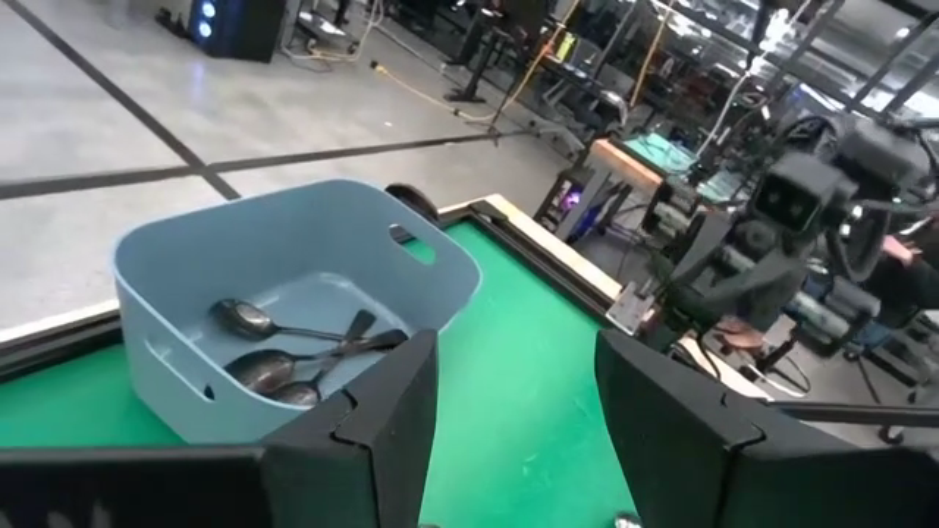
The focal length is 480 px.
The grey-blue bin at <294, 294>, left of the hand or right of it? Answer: left
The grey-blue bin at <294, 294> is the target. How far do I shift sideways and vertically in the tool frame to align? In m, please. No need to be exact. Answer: left by 0.20 metres / down by 0.14 metres
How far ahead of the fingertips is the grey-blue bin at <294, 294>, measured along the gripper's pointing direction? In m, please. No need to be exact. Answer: 0.35 metres
